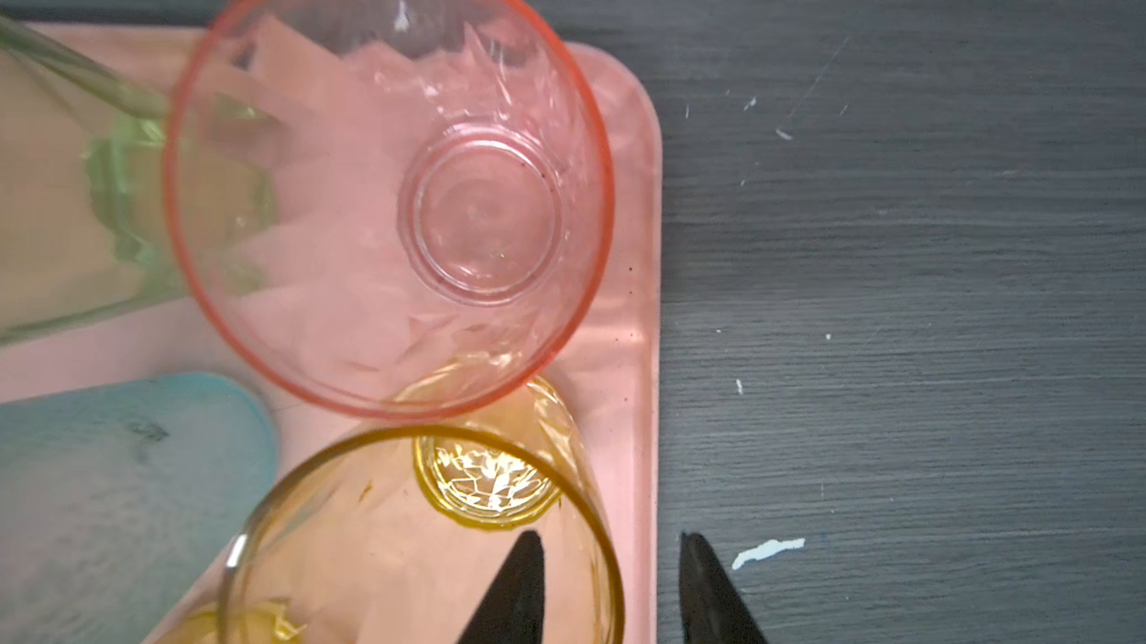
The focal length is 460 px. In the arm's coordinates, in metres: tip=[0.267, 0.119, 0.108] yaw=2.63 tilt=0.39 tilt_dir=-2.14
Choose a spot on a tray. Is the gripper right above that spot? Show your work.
Tray: pixel (155, 341)
Spot straight below the gripper: (606, 402)
Error right in the picture ~ -0.171 m
Error up in the picture ~ 0.028 m
Picture right, in the arm's axes = (cos(yaw), sin(yaw)) = (cos(2.63), sin(2.63)) = (-0.872, 0.490)
Picture up, in the arm's axes = (-sin(yaw), cos(yaw)) = (-0.490, -0.872)
Move = error right * picture right + error up * picture up = -0.171 * (-0.872, 0.490) + 0.028 * (-0.490, -0.872) = (0.135, -0.108) m
Goal = tip + move = (0.267, 0.119) + (0.135, -0.108) = (0.402, 0.011) m
Length of the move = sqrt(0.135**2 + (-0.108)**2) = 0.173 m
Lined up (within 0.02 m)? 0.173 >= 0.02, so no
